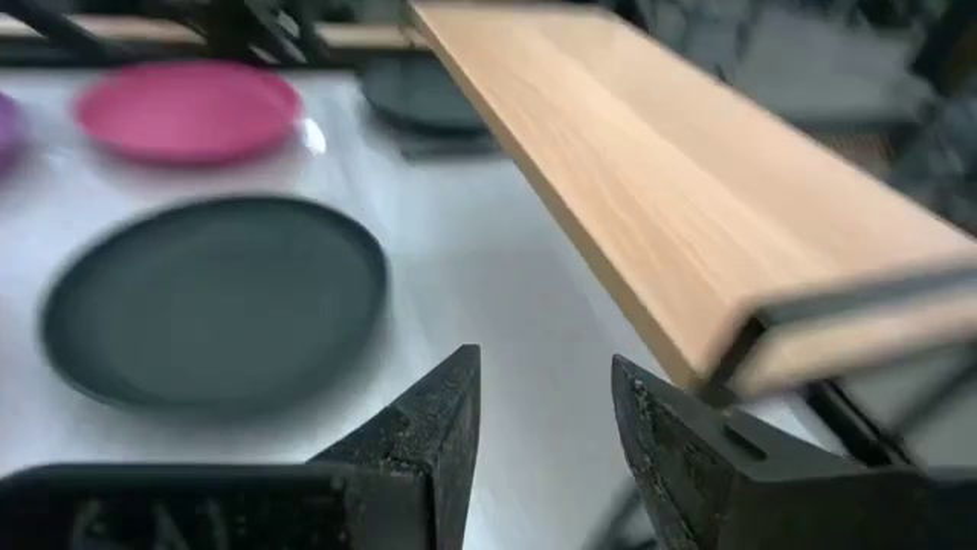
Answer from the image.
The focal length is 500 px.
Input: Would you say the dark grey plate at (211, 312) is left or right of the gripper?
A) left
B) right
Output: A
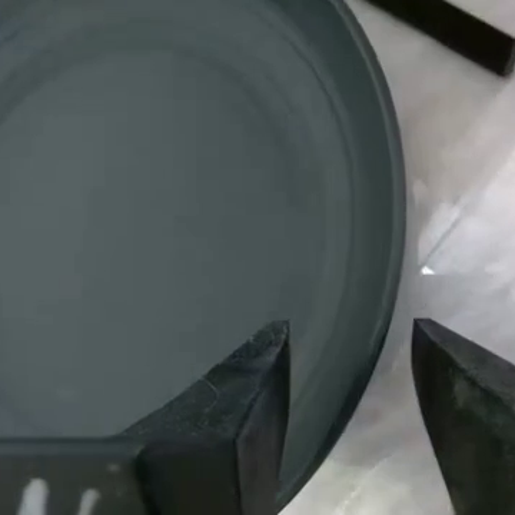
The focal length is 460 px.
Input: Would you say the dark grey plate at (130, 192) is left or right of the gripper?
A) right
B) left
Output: B
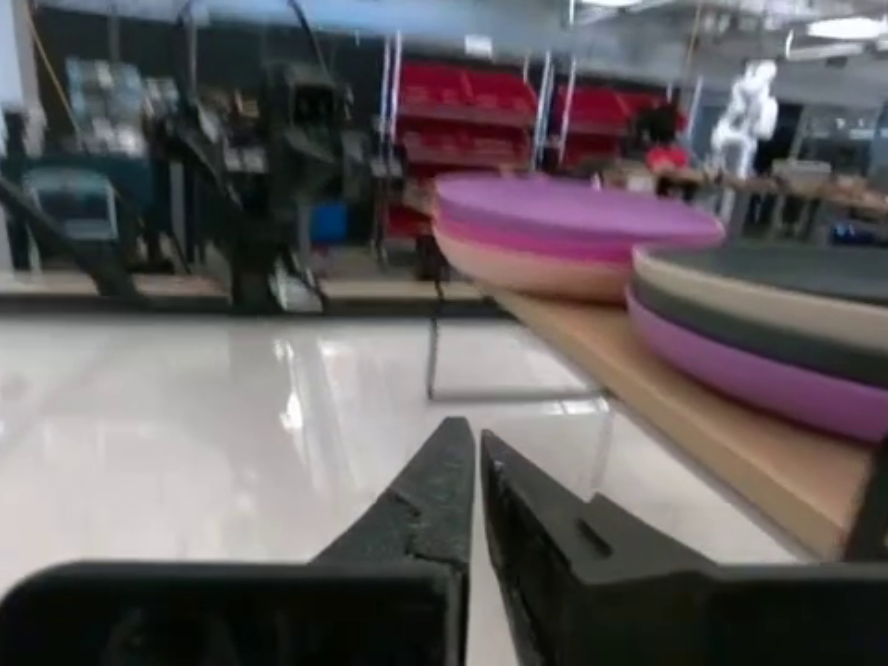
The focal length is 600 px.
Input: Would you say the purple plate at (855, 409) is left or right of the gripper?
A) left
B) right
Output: B
